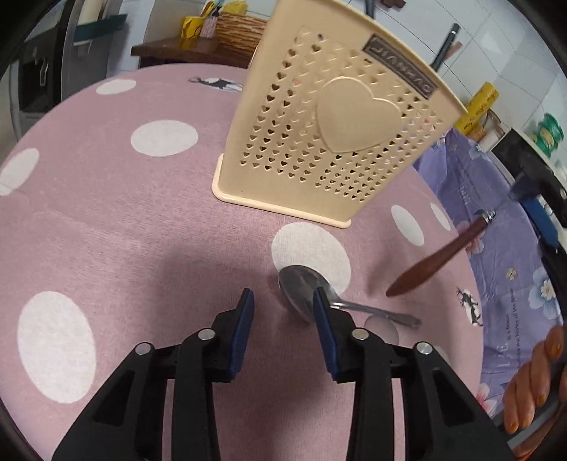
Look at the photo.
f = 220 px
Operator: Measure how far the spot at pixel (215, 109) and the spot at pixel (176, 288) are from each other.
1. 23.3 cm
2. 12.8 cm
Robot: 1
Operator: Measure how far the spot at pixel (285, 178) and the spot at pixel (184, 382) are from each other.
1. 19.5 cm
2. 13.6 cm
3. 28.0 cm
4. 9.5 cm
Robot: 2
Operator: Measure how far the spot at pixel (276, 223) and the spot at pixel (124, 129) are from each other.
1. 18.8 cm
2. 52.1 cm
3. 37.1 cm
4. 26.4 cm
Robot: 1
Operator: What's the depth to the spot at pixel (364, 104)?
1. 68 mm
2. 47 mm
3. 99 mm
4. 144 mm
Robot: 3
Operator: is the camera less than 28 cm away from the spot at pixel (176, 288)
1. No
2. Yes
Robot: 2
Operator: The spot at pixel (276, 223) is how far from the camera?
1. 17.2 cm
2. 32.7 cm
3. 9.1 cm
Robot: 1
